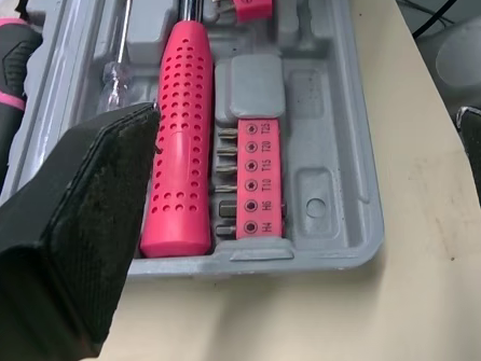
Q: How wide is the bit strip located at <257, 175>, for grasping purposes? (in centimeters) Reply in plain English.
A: Edge to edge, the bit strip located at <257, 175> spans 1.6 cm.
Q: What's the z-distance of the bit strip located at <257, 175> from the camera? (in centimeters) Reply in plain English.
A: The distance between the lens and the bit strip located at <257, 175> is 15.4 cm.
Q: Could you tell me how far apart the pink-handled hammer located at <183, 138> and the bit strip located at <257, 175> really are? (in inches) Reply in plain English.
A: The pink-handled hammer located at <183, 138> and the bit strip located at <257, 175> sit about 1.2 in from each other.
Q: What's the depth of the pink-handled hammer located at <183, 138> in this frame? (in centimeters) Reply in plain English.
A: The pink-handled hammer located at <183, 138> is at a depth of 15.6 cm.
